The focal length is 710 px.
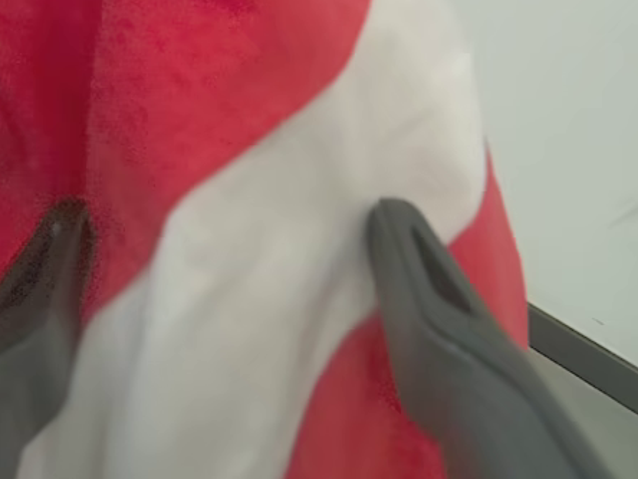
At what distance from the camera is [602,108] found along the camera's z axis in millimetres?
544

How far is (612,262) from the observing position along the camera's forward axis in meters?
0.58

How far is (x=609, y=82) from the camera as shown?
1.749 ft

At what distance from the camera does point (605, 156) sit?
559 millimetres

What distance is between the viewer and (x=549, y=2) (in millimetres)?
519

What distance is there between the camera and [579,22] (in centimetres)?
52.1
